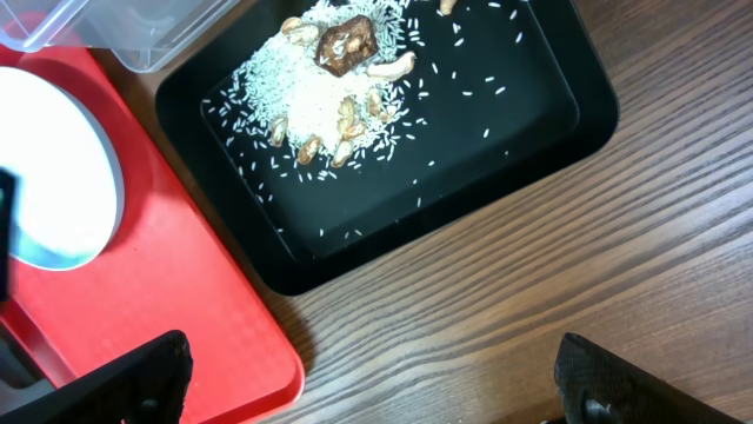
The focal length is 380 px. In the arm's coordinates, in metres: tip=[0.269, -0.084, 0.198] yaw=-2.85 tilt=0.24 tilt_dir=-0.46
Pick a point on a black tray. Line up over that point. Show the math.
Black tray: at (550, 119)
Going straight down, the gripper lands at: (421, 186)
Gap right in the image ≈ 0.085 m
Gap up in the image ≈ 0.051 m
Image right, in the arm's axes = (cos(yaw), sin(yaw)) = (cos(-2.85), sin(-2.85)) = (-0.958, -0.287)
Image up, in the arm's axes = (-sin(yaw), cos(yaw)) = (0.287, -0.958)
Move = gap right · image right + gap up · image up = 0.085 · (-0.958, -0.287) + 0.051 · (0.287, -0.958) = (-0.067, -0.073) m
Target = tip + move = (0.269, -0.084) + (-0.067, -0.073) = (0.202, -0.157) m
Distance to move = √((-0.067)² + (-0.073)²) = 0.099 m
Lined up to begin with (within 0.02 m)? 0.099 ≥ 0.02, so no
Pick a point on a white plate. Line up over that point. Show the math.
White plate: at (59, 157)
Going straight down, the gripper lands at: (421, 186)
Gap right in the image ≈ -0.333 m
Gap up in the image ≈ 0.014 m
Image right, in the arm's axes = (cos(yaw), sin(yaw)) = (cos(-2.85), sin(-2.85)) = (-0.958, -0.287)
Image up, in the arm's axes = (-sin(yaw), cos(yaw)) = (0.287, -0.958)
Move = gap right · image right + gap up · image up = -0.333 · (-0.958, -0.287) + 0.014 · (0.287, -0.958) = (0.323, 0.082) m
Target = tip + move = (0.269, -0.084) + (0.323, 0.082) = (0.592, -0.002) m
Distance to move = √(0.323² + 0.082²) = 0.333 m
Lined up to begin with (within 0.02 m)? 0.333 ≥ 0.02, so no
